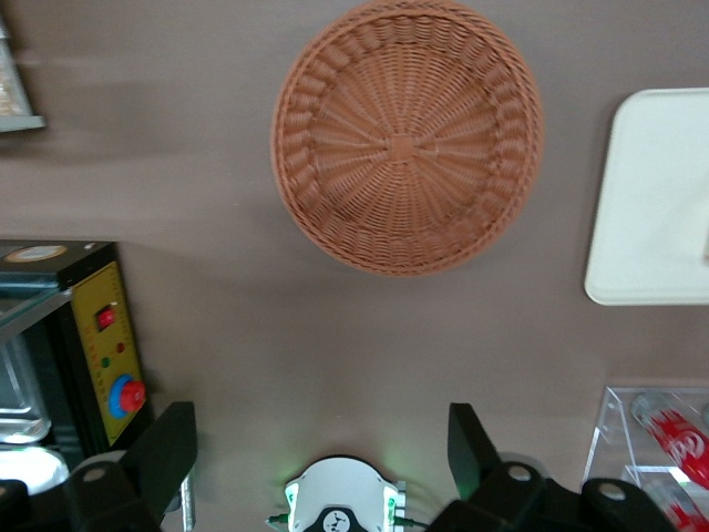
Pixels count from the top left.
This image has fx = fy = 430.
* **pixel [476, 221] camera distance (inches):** 20.3
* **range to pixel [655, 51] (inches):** 18.5
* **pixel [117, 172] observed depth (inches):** 21.5
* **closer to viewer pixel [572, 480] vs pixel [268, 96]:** pixel [268, 96]
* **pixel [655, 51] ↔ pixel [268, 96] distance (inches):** 17.1
